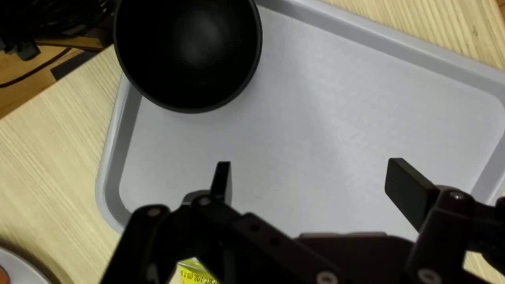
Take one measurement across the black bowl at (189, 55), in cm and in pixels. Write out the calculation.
True size ≈ 11.7 cm
Edges: (117, 56), (259, 56)
Apparent size = 259 − 117 = 142 px
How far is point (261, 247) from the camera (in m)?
0.081
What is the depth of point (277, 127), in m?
0.313
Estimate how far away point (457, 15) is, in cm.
28.4
